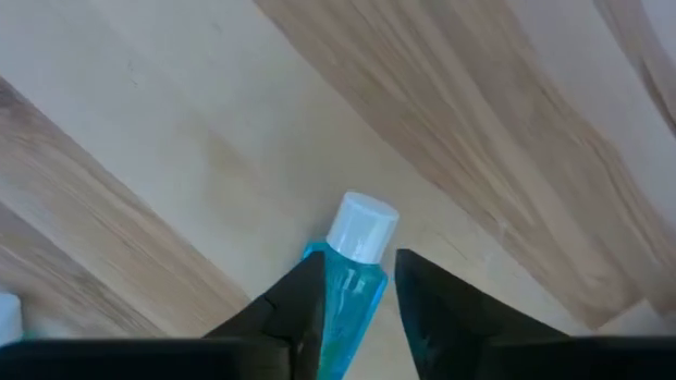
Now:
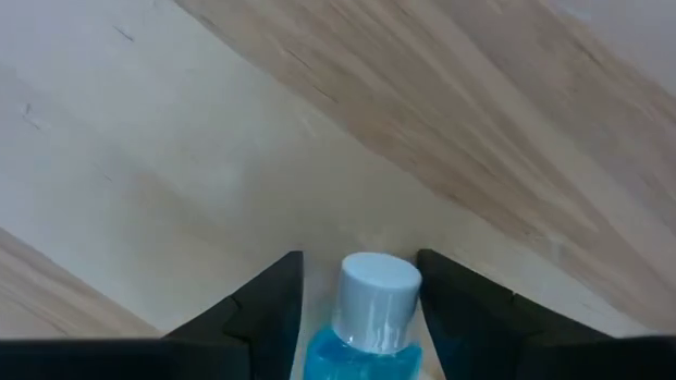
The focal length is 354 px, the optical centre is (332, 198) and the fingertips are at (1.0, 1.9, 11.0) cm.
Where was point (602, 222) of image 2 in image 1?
[538, 218]
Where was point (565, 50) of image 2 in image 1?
[532, 93]
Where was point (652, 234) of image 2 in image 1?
[570, 232]
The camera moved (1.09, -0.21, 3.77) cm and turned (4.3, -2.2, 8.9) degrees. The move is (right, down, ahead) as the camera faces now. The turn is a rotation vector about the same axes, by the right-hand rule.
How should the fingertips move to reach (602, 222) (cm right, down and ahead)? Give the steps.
Same point in image 1: (538, 218)
Lens distortion: small
With the camera's turn undone = (538, 218) rotated by (-4.3, 2.2, -8.9) degrees = (560, 211)
Shift in x = 560 - 602 = -42 px
Pixels from centre = 560 - 332 = 228 px
Depth = (focal length * move right - pixels from centre * move ahead) / shift = (354 * 1.09 - 228 * 3.77) / (-42) = (385.86 - 859.56) / (-42) = -473.7 / (-42) = 11.3 cm
Right of the camera: about 8.8 cm
Down from the camera: about 0.8 cm
Offset = (right, down, depth) - fingertips = (8.8, 0.8, 11.3) - (1.0, 1.9, 11.0) = (7.8, -1.1, 0.3) cm
Would the fingertips close on that exact spot? no
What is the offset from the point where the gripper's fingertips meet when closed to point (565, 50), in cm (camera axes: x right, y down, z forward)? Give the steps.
Same point in image 1: (532, 93)
Lens distortion: small
With the camera's turn undone = (532, 93) rotated by (-4.3, 2.2, -8.9) degrees = (529, 89)
Shift in y = 89 - 50 = 39 px
Pixels from centre = 89 - 198 = -109 px
Depth = (focal length * move down - pixels from centre * move ahead) / shift = (354 * (-0.21) - (-109) * 3.77) / 39 = (-74.34 - (-410.93)) / 39 = 336.59 / 39 = 8.6 cm
Right of the camera = (x - centre x) * depth / focal length = (565 - 332) * 8.6 / 354 = 5.7 cm
Down from the camera = (y - centre y) * depth / focal length = (50 - 198) * 8.6 / 354 = -3.6 cm
Offset = (right, down, depth) - fingertips = (5.7, -3.6, 8.6) - (1.0, 1.9, 11.0) = (4.7, -5.5, -2.4) cm
Would the fingertips close on that exact spot? no
